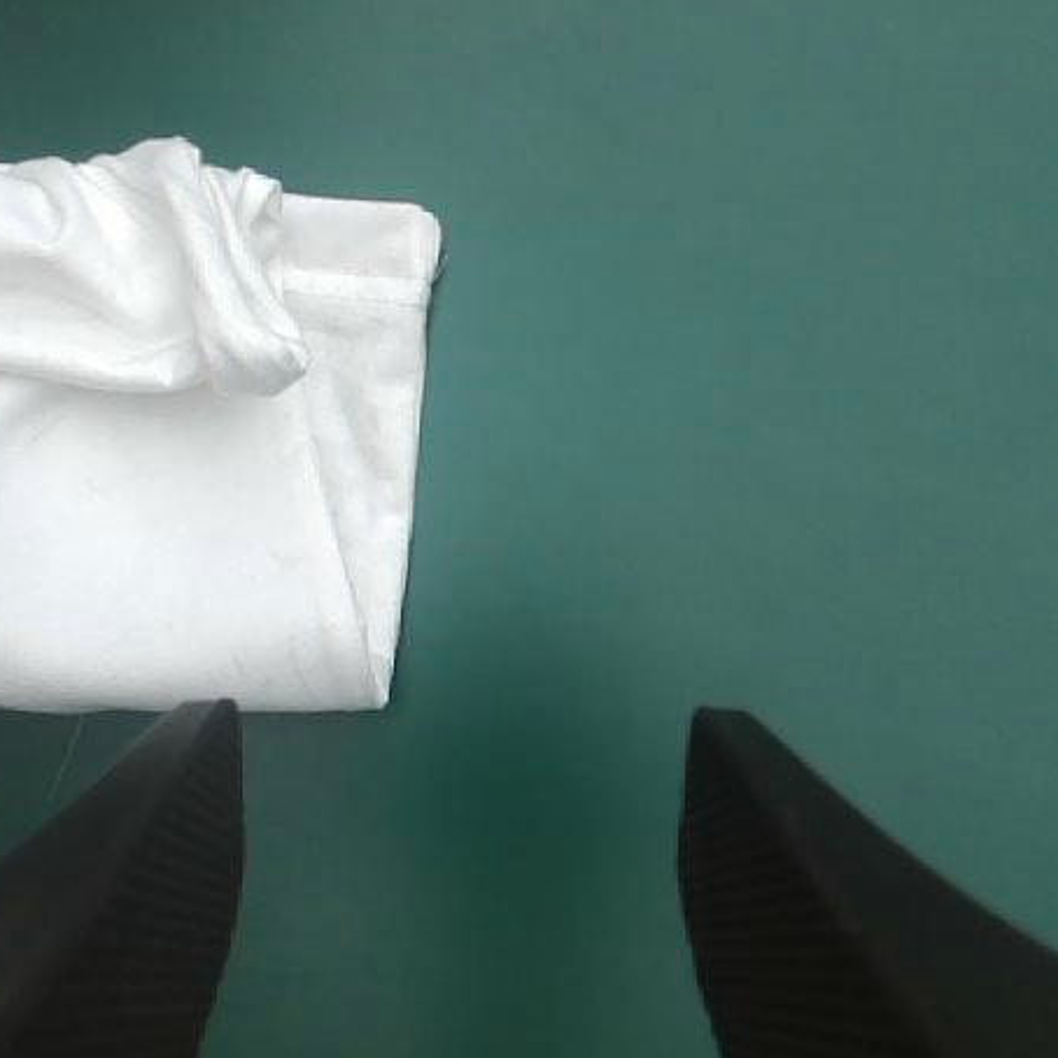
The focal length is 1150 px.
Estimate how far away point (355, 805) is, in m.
0.260
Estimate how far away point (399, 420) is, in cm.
27.2
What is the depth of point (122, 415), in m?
0.276
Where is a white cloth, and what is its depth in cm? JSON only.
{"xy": [61, 427], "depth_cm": 27.6}
